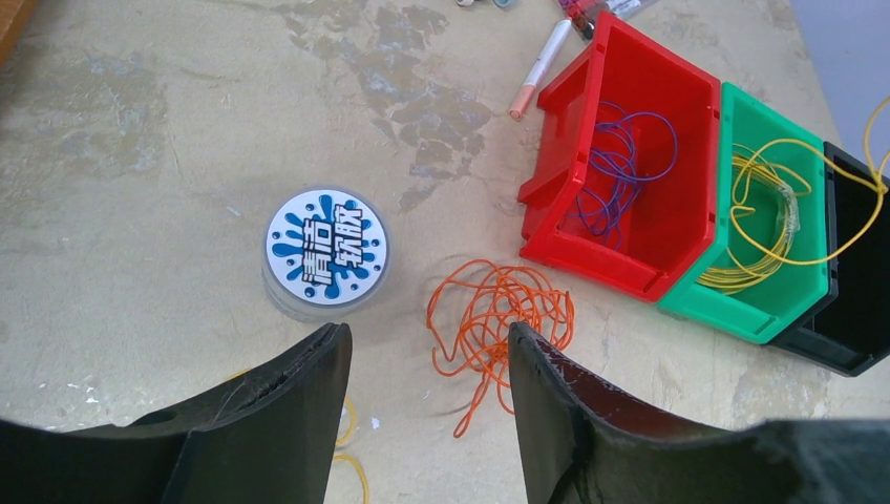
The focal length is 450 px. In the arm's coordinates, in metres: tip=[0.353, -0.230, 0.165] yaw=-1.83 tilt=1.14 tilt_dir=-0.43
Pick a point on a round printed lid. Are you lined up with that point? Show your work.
Round printed lid: at (325, 236)
Going straight down, the gripper lands at: (351, 357)
Error right in the image ≈ -0.028 m
Error up in the image ≈ 0.054 m
Image right, in the arm's axes = (cos(yaw), sin(yaw)) = (cos(-1.83), sin(-1.83)) = (-0.256, -0.967)
Image up, in the arm's axes = (-sin(yaw), cos(yaw)) = (0.967, -0.256)
Move = error right × image right + error up × image up = -0.028 × (-0.256, -0.967) + 0.054 × (0.967, -0.256) = (0.059, 0.013) m
New position = tip + move = (0.353, -0.230) + (0.059, 0.013) = (0.412, -0.217) m
Distance to move = √(0.059² + 0.013²) = 0.060 m
Lined up (within 0.02 m)? 0.060 ≥ 0.02, so no
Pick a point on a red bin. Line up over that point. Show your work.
Red bin: at (629, 74)
Going straight down, the gripper lands at: (351, 357)
Error right in the image ≈ 0.193 m
Error up in the image ≈ 0.220 m
Image right, in the arm's axes = (cos(yaw), sin(yaw)) = (cos(-1.83), sin(-1.83)) = (-0.256, -0.967)
Image up, in the arm's axes = (-sin(yaw), cos(yaw)) = (0.967, -0.256)
Move = error right × image right + error up × image up = 0.193 × (-0.256, -0.967) + 0.220 × (0.967, -0.256) = (0.163, -0.243) m
New position = tip + move = (0.353, -0.230) + (0.163, -0.243) = (0.516, -0.473) m
Distance to move = √(0.163² + (-0.243)²) = 0.293 m
Lined up before the move (within 0.02 m)? 0.293 ≥ 0.02, so no
